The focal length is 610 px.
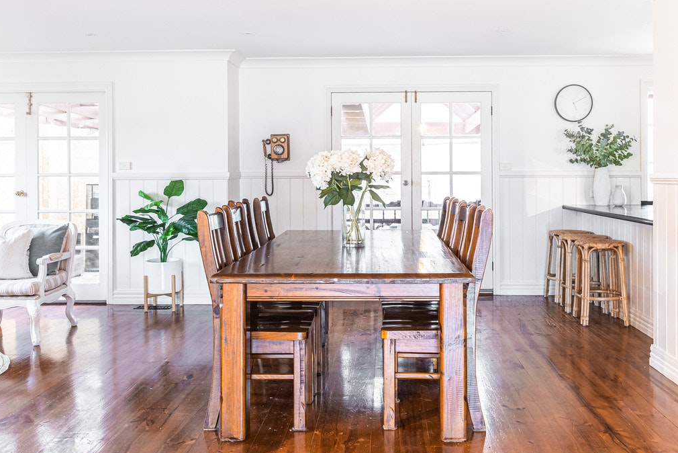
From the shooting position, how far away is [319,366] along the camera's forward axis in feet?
11.4

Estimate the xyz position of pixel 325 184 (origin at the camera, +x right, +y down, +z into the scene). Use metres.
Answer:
(-0.07, -0.23, 3.33)

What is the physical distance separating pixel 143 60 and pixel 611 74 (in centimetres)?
445

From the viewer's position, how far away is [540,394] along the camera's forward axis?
10.4ft

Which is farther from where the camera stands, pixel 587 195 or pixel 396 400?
pixel 587 195

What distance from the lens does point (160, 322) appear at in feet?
16.5

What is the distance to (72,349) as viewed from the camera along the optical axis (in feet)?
13.7

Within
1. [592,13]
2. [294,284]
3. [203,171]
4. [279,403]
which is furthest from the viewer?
[203,171]

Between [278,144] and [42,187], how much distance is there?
226 centimetres

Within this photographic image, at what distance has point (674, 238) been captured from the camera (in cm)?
334

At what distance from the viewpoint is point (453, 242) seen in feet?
11.8

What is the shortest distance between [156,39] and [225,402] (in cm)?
360

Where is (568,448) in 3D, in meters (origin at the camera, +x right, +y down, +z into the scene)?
(0.94, 0.91, 2.49)

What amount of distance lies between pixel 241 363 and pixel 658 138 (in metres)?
2.68

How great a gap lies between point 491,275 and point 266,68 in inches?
118

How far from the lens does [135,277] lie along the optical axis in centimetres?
585

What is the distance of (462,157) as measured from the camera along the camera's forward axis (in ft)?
19.8

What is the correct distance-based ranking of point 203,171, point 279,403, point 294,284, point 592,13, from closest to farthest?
point 294,284
point 279,403
point 592,13
point 203,171

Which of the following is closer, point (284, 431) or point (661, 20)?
point (284, 431)

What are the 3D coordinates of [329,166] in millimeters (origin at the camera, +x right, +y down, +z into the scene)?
(-51, -319, 3263)

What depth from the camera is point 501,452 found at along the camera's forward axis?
2.46 meters

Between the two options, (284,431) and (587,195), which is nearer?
(284,431)

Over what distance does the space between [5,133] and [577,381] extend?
5385 millimetres
